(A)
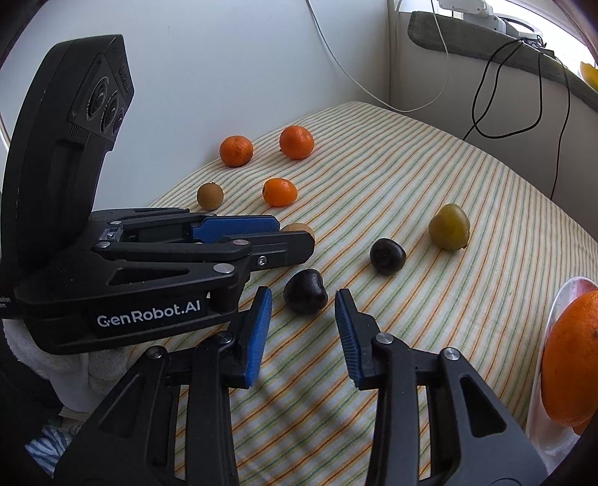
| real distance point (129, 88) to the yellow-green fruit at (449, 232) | 8.8 inches |
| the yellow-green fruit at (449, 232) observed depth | 5.3 inches |
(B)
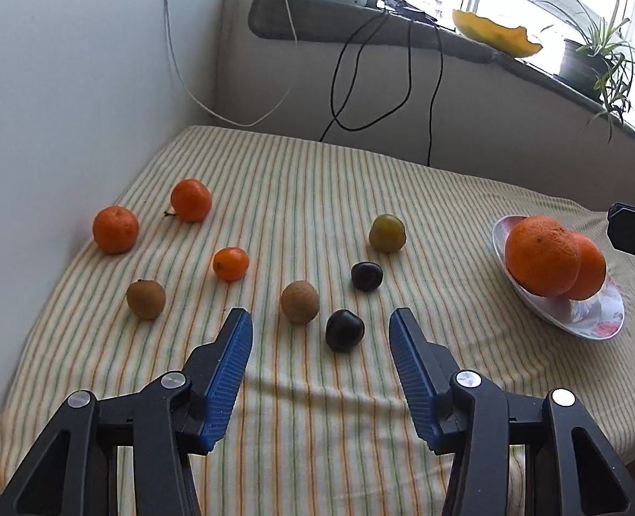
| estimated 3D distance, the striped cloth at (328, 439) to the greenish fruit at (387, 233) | 6.9 inches |
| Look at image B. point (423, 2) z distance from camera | 37.8 inches |
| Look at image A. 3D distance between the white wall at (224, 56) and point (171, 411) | 11.9 inches |
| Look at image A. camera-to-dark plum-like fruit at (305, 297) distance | 4.8 inches |
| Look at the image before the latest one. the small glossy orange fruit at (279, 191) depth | 7.2 inches |
